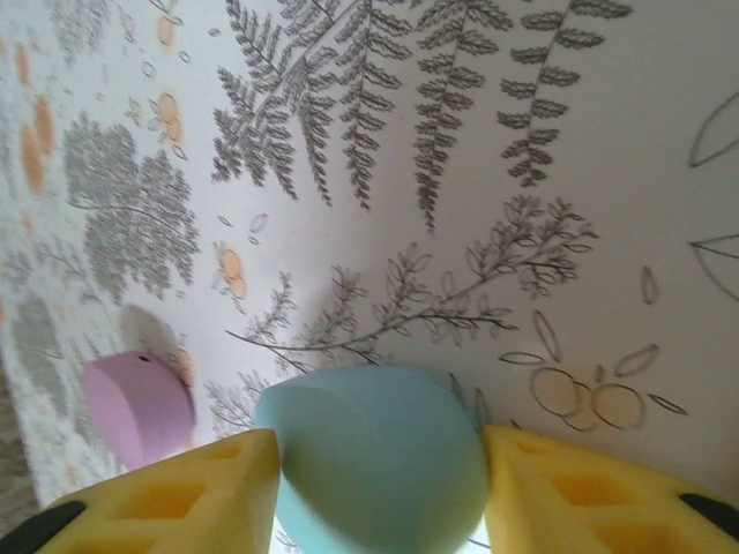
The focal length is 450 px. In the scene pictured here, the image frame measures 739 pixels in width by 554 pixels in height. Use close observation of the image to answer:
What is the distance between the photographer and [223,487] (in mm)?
67

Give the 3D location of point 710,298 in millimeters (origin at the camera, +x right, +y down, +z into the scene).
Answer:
(50, 3, 66)

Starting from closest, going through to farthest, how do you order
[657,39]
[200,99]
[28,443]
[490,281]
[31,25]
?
1. [657,39]
2. [490,281]
3. [200,99]
4. [31,25]
5. [28,443]

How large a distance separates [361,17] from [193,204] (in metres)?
0.090

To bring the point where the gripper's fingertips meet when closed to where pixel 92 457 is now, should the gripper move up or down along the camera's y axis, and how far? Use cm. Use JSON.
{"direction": "down", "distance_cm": 9.0}

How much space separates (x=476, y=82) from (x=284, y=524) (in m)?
0.100

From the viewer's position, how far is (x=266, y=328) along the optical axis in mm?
141

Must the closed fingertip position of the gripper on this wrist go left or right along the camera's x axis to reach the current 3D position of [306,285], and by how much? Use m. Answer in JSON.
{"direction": "left", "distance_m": 0.019}

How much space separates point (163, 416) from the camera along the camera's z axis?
6.94 inches

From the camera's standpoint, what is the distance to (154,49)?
0.505ft

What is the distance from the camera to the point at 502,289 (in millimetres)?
87

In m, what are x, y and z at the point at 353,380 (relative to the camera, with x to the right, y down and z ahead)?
(-0.004, 0.021, 0.091)

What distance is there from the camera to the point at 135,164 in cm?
18.0

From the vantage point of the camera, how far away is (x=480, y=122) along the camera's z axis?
83 mm

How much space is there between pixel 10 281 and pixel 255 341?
0.351 meters

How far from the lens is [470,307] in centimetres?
9.2

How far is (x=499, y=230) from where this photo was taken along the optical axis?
85 millimetres

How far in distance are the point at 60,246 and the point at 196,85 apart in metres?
0.185

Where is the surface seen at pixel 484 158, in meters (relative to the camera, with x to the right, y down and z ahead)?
(0.021, -0.022, 0.084)

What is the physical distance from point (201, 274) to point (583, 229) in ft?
0.426

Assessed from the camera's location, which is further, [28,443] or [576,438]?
[28,443]

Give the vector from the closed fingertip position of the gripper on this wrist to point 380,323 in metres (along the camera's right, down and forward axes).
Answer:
(0.001, -0.024, 0.016)

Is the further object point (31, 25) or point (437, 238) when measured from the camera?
point (31, 25)

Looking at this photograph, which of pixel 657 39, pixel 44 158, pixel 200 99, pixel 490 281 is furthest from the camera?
pixel 44 158

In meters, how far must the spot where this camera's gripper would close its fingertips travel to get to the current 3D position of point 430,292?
0.034

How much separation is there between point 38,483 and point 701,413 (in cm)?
60.9

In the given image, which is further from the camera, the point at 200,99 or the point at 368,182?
the point at 200,99
